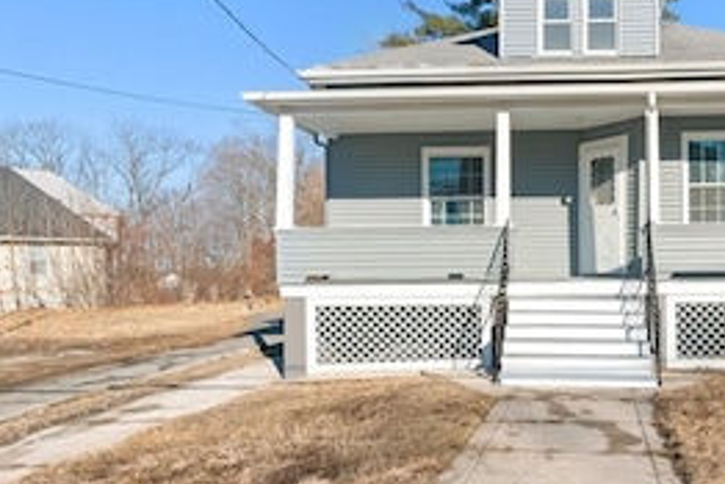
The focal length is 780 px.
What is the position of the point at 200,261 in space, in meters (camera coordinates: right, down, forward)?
(-6.75, 0.95, 37.82)

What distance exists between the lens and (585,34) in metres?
13.4

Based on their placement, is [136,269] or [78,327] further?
[136,269]

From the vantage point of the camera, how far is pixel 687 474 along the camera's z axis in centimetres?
484

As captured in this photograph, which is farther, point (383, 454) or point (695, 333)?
point (695, 333)

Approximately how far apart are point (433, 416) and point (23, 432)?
406 cm

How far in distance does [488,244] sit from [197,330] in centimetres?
1252

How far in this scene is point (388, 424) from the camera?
6951 mm

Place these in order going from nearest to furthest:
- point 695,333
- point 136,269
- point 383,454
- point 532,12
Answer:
point 383,454 → point 695,333 → point 532,12 → point 136,269

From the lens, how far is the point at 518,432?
6393mm

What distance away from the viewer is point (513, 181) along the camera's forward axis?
508 inches

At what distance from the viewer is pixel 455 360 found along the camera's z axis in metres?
10.4

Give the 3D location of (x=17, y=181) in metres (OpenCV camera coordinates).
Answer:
(-14.84, -2.62, 40.53)

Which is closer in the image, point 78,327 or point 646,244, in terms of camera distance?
point 646,244

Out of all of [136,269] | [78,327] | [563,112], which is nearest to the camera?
[563,112]

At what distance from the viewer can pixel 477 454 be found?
5702mm

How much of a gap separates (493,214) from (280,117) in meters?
3.59

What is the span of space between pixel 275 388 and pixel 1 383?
535 centimetres

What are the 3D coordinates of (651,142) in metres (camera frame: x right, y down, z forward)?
(3.78, -1.32, 9.76)

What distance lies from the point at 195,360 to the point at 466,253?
5979 millimetres

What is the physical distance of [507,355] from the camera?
30.3 ft

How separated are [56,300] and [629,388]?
109ft

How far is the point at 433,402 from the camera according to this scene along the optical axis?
7857mm
